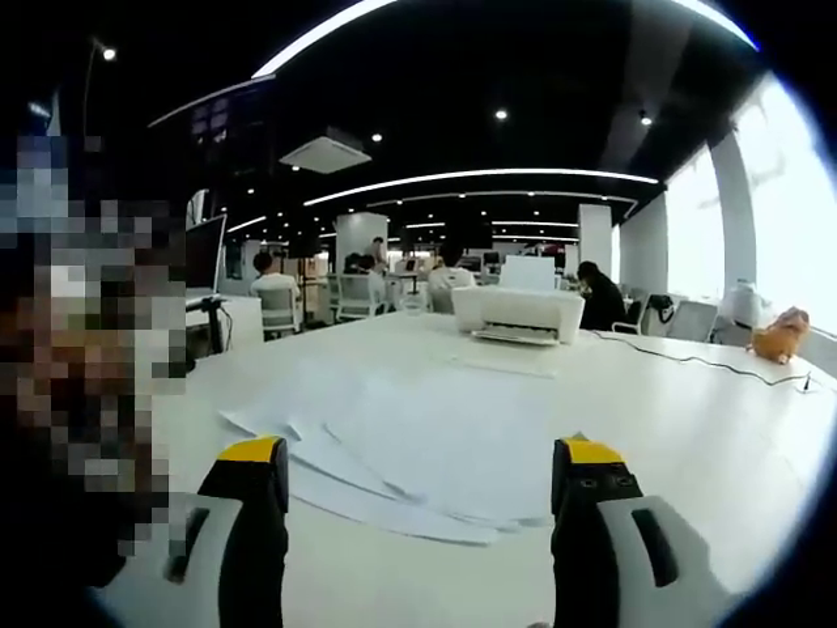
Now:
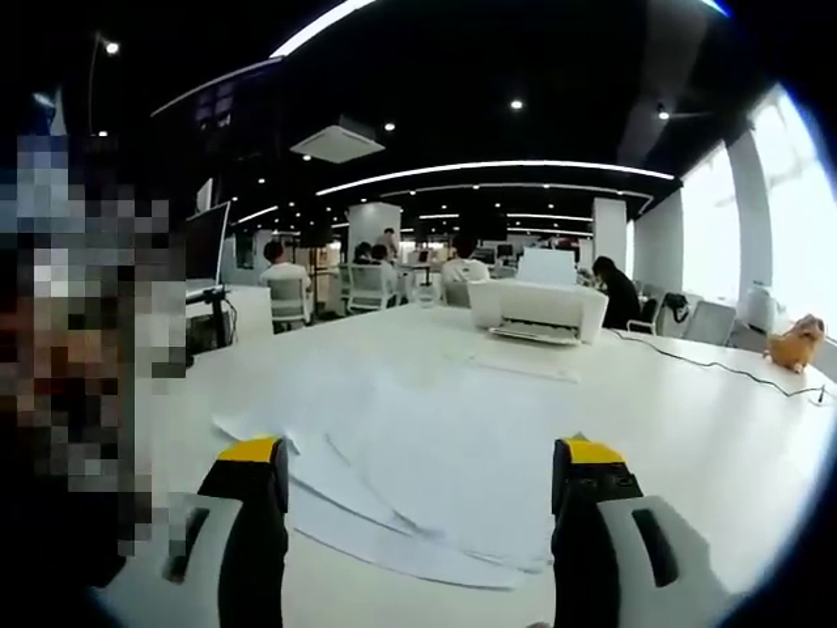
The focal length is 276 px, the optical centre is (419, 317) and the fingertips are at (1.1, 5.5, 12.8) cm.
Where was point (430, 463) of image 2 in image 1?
[417, 445]
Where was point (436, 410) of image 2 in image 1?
[422, 403]
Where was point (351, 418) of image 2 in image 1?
[344, 410]
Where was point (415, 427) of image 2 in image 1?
[403, 417]
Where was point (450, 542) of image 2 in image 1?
[435, 506]
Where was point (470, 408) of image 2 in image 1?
[453, 401]
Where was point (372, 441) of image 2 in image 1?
[364, 429]
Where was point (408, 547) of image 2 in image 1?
[398, 510]
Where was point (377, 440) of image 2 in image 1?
[369, 427]
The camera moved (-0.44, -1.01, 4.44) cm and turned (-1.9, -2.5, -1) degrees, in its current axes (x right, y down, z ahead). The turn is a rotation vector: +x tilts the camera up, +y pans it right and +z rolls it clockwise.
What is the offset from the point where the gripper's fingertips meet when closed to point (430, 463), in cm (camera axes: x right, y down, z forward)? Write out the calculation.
Same point in image 1: (417, 445)
Lens distortion: too large to triangulate
Depth ≈ 25.2 cm
Right of the camera ≈ 1.2 cm
Down from the camera ≈ 14.8 cm
From the fingertips = (right, down, depth) − fingertips = (1.2, 14.8, 25.2) − (1.1, 5.5, 12.8) = (0.1, 9.3, 12.4) cm
If I closed now, would that point be between the fingertips? no
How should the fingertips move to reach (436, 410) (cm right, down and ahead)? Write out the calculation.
Same point in image 1: (422, 403)
Lens distortion: small
With the camera's turn undone = (422, 403) rotated by (1.9, 2.5, 1) degrees = (433, 393)
Disparity in y = 393 − 410 = -17 px
Pixels from centre = 393 − 317 = 76 px
Depth = (focal length × move down − pixels from centre × move ahead) / disparity = (276 × (-1.01) − 76 × 4.44) / (-17) = (-278.76 − 337.44) / (-17) = -616.2 / (-17) = 36.2 cm
Right of the camera ≈ 2.3 cm
Down from the camera ≈ 12.6 cm
From the fingertips = (right, down, depth) − fingertips = (2.3, 12.6, 36.2) − (1.1, 5.5, 12.8) = (1.2, 7.1, 23.4) cm
If I closed now, would that point be between the fingertips? no
